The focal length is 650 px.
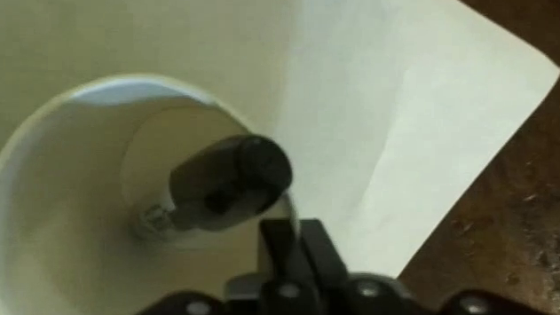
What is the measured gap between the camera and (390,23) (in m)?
0.268

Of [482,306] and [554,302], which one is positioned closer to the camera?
[482,306]

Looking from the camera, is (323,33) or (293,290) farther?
(323,33)

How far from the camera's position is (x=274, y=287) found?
0.130m

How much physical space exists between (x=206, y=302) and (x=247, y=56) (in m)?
0.166

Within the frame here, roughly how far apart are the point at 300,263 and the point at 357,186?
5.24 inches

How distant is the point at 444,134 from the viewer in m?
0.271

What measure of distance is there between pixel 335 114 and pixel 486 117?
5.7 cm

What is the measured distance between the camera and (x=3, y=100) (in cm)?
28.1

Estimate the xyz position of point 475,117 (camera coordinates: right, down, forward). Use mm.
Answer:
(75, -15, 271)

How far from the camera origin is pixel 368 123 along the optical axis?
27.2 cm

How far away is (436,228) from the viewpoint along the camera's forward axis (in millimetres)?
278

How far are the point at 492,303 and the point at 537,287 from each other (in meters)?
0.167

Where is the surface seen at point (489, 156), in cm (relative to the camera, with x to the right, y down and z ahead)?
(8.1, 0.0, 27.2)

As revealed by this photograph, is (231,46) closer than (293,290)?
No

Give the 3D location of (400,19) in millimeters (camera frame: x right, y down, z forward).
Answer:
(46, -54, 268)

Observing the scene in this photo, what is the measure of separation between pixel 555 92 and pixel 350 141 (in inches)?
3.07

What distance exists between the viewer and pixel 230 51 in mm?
272

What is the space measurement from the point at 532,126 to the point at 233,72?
0.119 m

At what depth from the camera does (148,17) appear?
0.894 feet

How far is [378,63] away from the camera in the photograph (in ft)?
0.884
